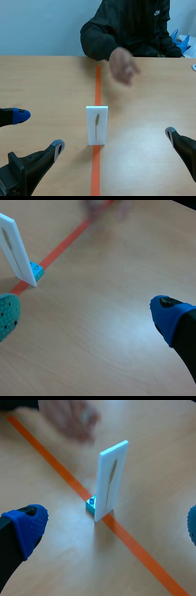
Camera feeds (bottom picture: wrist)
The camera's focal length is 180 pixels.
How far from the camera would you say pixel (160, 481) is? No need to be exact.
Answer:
15 inches
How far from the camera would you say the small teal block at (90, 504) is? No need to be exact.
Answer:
12 inches
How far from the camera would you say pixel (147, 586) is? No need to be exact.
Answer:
10 inches
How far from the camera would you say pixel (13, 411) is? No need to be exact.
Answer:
19 inches
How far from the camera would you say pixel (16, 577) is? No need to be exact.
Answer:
10 inches
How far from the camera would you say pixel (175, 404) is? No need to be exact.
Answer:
22 inches
